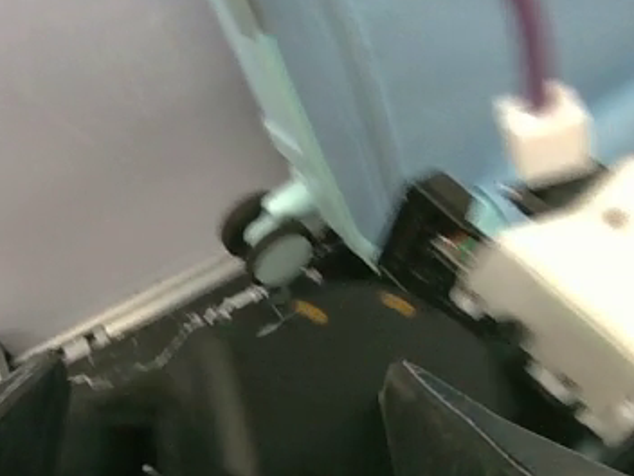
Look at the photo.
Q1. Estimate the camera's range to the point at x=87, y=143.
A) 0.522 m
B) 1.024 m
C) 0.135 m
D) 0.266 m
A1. A) 0.522 m

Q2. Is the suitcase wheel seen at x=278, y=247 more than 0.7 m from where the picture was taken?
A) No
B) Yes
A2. A) No

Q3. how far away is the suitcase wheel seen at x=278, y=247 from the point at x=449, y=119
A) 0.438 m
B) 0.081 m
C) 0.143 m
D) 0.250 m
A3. C) 0.143 m

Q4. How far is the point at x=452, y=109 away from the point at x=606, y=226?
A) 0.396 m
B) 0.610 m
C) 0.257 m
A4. C) 0.257 m

